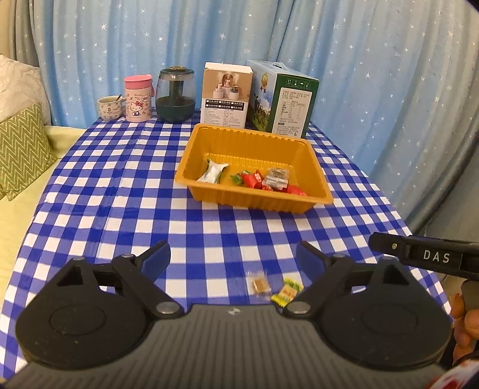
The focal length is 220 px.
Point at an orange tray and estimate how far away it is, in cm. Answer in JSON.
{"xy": [257, 202], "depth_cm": 39.0}
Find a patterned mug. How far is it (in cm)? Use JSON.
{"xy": [110, 108], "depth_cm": 59.4}
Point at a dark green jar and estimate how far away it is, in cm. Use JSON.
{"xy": [176, 94], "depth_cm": 60.6}
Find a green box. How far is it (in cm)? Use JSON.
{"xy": [281, 100], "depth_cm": 53.1}
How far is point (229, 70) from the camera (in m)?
0.543
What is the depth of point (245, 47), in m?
0.664
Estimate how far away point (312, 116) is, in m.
0.896
